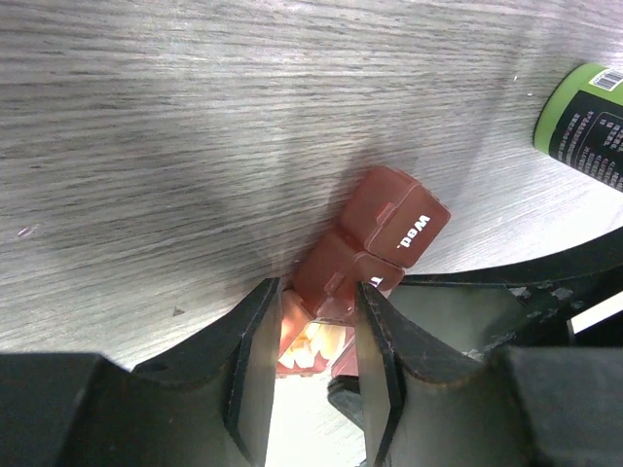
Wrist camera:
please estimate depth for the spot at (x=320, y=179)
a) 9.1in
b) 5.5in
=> b) 5.5in
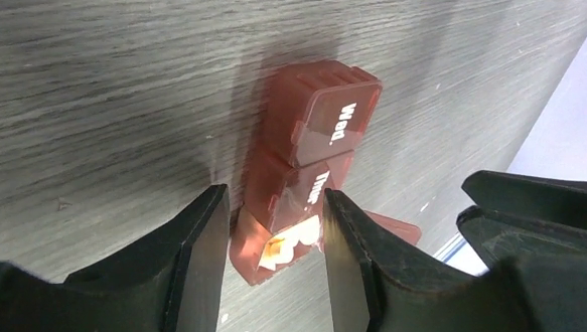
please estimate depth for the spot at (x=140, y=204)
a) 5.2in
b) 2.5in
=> a) 5.2in
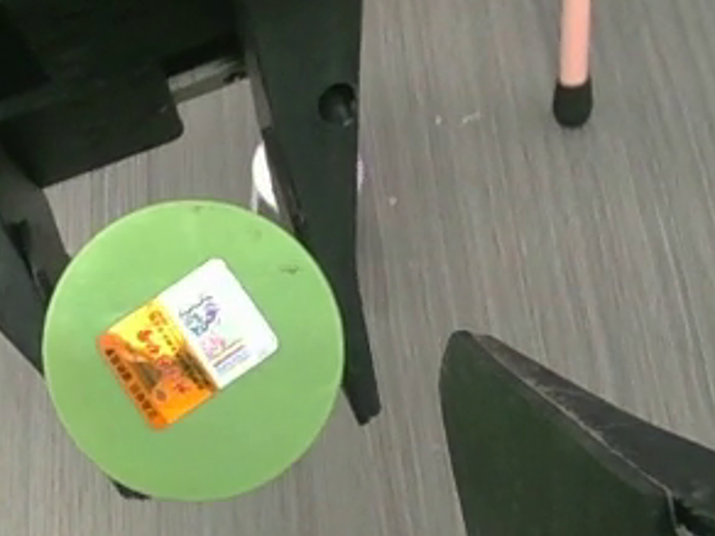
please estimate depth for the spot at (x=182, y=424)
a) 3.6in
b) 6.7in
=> b) 6.7in
